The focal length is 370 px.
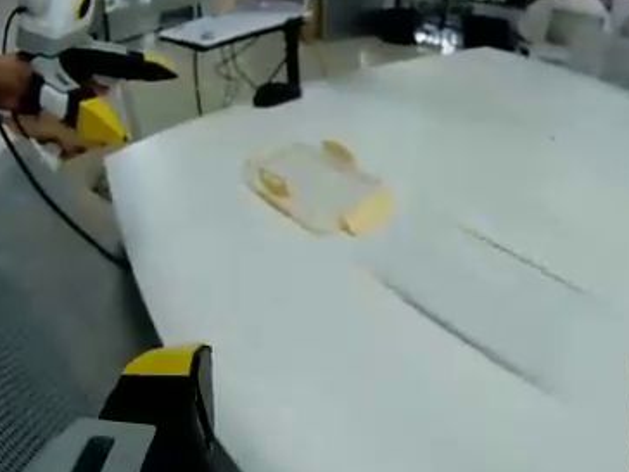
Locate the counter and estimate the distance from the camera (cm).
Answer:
(576,291), 25.4 cm

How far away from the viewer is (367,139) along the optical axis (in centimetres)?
50.9

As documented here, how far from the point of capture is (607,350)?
205 mm

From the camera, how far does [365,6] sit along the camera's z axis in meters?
4.46

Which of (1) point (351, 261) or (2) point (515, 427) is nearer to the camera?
(2) point (515, 427)

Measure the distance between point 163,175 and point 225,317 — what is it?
0.28 meters

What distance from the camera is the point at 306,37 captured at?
4.57m

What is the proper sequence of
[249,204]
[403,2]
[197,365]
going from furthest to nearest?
[403,2] → [249,204] → [197,365]

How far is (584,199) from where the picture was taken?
1.135 ft

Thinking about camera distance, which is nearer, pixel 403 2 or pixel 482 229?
pixel 482 229

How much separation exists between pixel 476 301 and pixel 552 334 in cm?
6.8

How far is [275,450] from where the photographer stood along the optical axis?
0.674ft

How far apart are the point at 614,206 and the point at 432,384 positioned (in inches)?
12.72

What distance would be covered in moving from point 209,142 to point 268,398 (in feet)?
1.39

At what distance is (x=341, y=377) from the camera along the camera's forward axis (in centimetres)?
24.1

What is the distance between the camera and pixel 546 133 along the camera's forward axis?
19.17 inches

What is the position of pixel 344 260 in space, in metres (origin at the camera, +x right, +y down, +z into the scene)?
(0.027, 0.022, 0.328)

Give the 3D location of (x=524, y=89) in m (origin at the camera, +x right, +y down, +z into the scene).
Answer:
(0.459, -0.330, 0.672)
